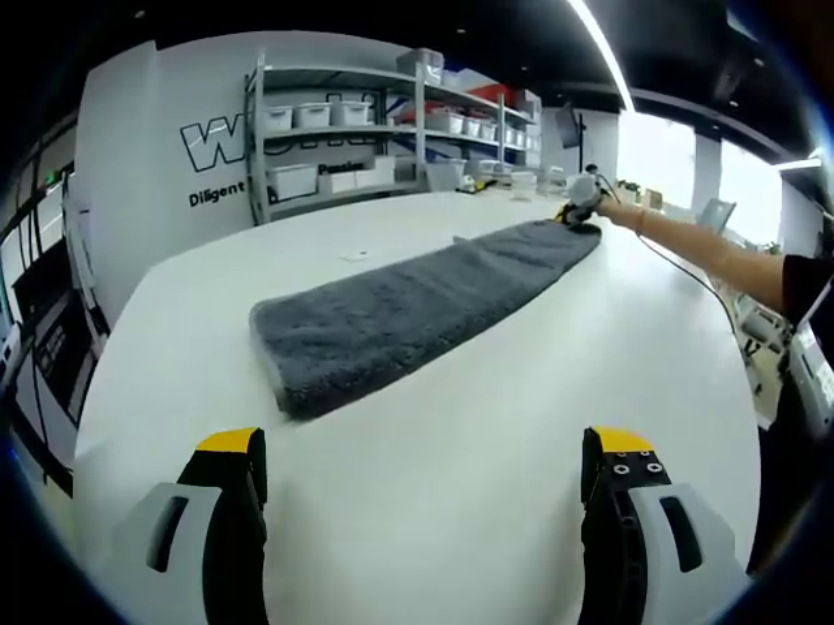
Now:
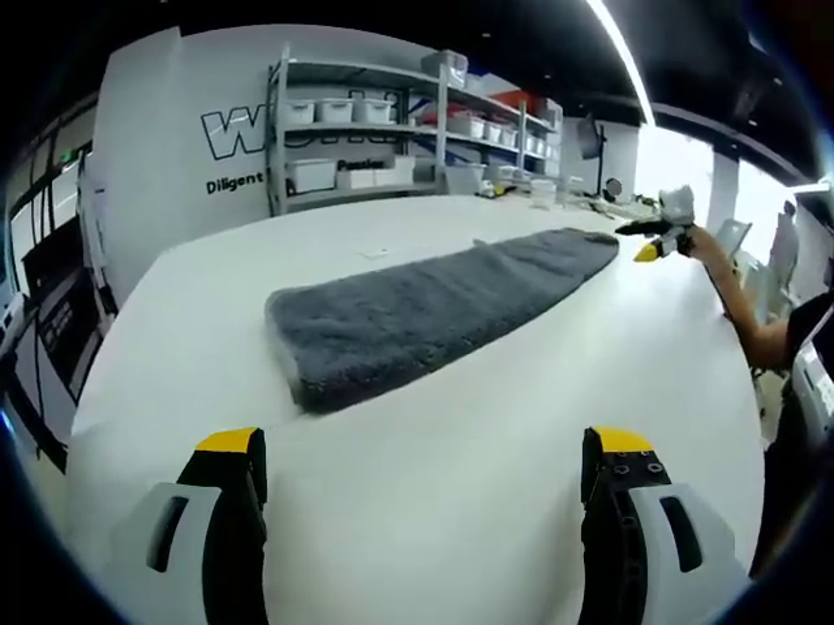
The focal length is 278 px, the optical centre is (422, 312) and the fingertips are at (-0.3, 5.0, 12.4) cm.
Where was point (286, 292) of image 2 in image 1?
[268, 302]
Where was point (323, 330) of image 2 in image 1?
[304, 337]
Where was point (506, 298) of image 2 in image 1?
[485, 294]
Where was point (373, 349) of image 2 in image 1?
[353, 353]
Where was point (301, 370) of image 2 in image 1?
[284, 378]
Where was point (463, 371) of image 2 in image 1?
[446, 369]
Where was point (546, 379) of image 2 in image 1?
[527, 373]
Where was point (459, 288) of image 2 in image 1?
[437, 285]
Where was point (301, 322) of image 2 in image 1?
[283, 332]
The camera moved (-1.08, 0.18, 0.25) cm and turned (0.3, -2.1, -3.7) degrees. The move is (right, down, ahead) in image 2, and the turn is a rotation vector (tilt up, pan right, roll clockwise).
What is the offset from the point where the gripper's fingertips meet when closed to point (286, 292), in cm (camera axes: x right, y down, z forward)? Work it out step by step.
Same point in image 1: (268, 302)
Lens distortion: too large to triangulate
Estimated depth ≈ 27.2 cm
Right of the camera ≈ -14.6 cm
Down from the camera ≈ -2.2 cm
From the fingertips = (right, down, depth) − fingertips = (-14.6, -2.2, 27.2) − (-0.3, 5.0, 12.4) = (-14.3, -7.2, 14.8) cm
Would closing now pinch that exact spot? no
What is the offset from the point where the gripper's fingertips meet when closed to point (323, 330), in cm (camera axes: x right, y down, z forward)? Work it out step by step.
Same point in image 1: (304, 337)
Lens distortion: small
With the camera's turn undone = (304, 337) rotated by (-0.3, 2.1, 3.7) degrees = (314, 331)
Disparity in x = 314 − 323 = -9 px, too small to triangulate
Estimated depth ≈ 22.2 cm
Right of the camera ≈ -8.2 cm
Down from the camera ≈ 1.5 cm
From the fingertips = (right, down, depth) − fingertips = (-8.2, 1.5, 22.2) − (-0.3, 5.0, 12.4) = (-7.9, -3.5, 9.8) cm
Would closing now pinch that exact spot? no
